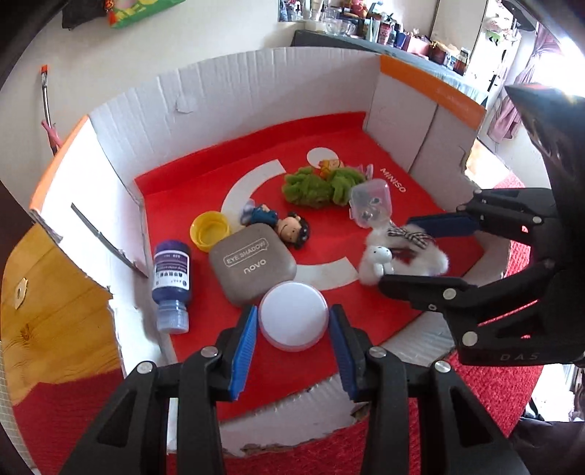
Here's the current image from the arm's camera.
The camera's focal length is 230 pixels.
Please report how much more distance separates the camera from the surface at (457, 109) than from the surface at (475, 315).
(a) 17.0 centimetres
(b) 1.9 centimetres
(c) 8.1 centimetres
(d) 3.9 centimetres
(d)

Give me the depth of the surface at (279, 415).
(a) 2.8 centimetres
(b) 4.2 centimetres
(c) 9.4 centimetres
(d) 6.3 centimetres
(c)

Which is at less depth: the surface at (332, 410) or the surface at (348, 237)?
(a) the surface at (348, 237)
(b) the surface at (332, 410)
(b)

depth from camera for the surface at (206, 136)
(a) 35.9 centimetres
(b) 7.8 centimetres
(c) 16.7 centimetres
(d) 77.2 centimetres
(c)

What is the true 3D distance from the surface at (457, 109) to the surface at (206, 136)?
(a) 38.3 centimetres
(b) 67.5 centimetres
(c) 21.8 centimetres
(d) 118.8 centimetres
(c)

